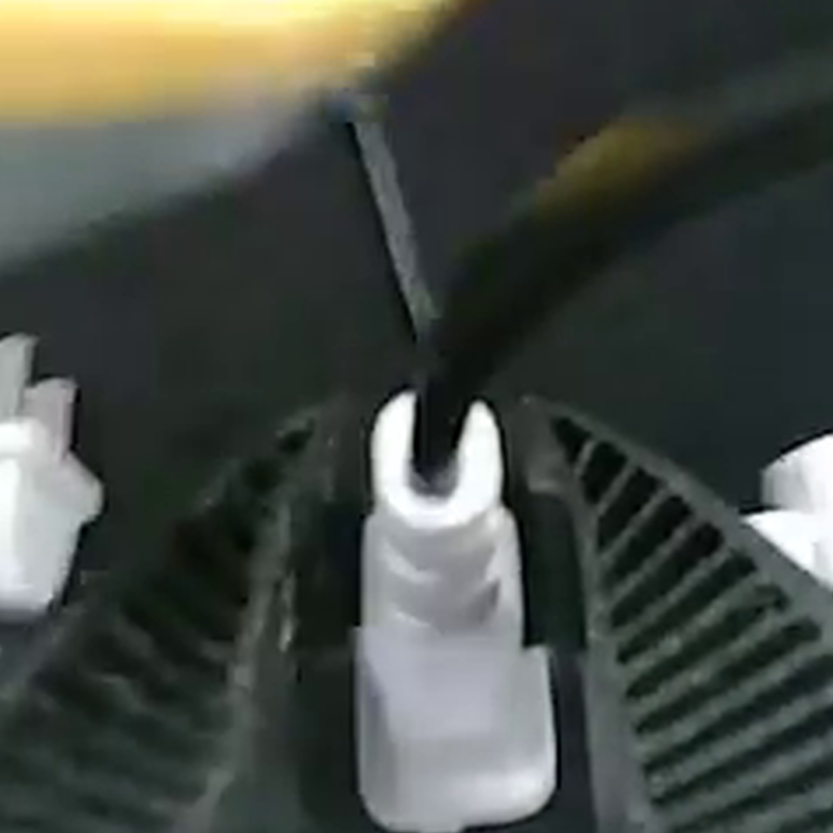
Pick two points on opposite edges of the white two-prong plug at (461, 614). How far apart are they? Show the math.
True size ≈ 1.2 cm
Edges: (362, 614), (523, 614)
Size in pixels = 523 − 362 = 161 px
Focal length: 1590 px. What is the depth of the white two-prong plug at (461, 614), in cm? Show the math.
Depth = focal length × true size ÷ size in pixels = 1590 × 1.2 ÷ 161 = 11.9 cm
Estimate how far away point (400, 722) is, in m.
0.123
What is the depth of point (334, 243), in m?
0.232
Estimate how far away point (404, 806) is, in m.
0.126
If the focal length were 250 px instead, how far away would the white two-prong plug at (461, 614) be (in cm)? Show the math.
Depth = focal length × true size ÷ size in pixels = 250 × 1.2 ÷ 161 = 1.9 cm
